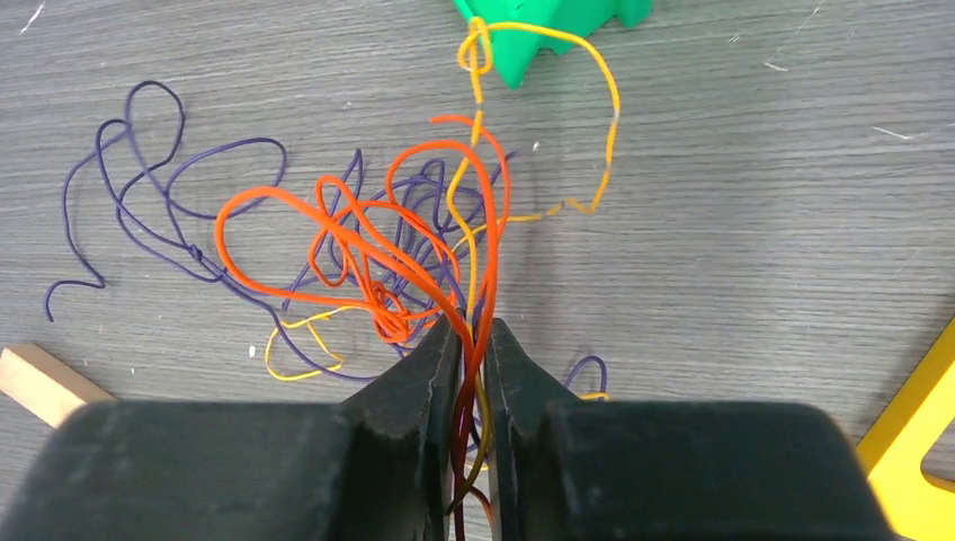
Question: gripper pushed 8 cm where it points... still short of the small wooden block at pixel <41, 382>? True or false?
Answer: False

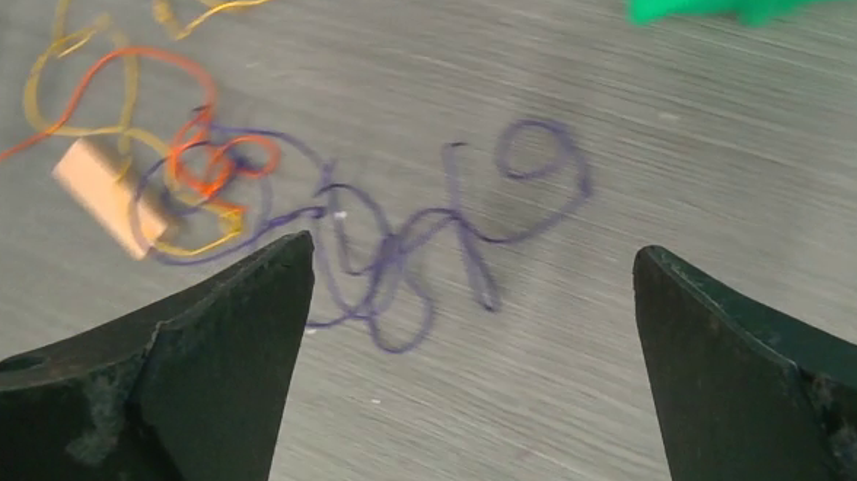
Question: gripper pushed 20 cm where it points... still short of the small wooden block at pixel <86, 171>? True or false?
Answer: False

